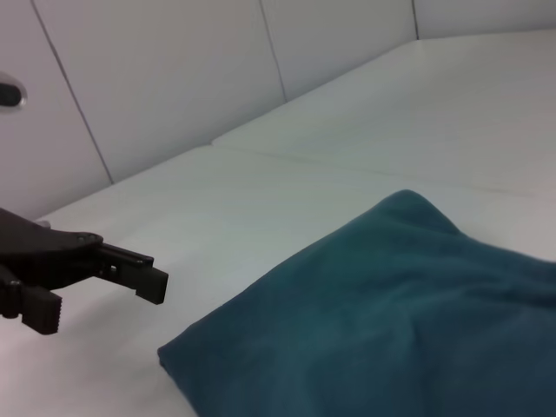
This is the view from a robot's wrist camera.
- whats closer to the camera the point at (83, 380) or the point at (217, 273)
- the point at (83, 380)
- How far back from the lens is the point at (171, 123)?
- around 96 centimeters
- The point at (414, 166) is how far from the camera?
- around 61 centimeters
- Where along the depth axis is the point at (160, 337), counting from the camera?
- around 45 centimeters
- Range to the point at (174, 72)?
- around 94 centimeters
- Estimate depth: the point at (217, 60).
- around 98 centimeters
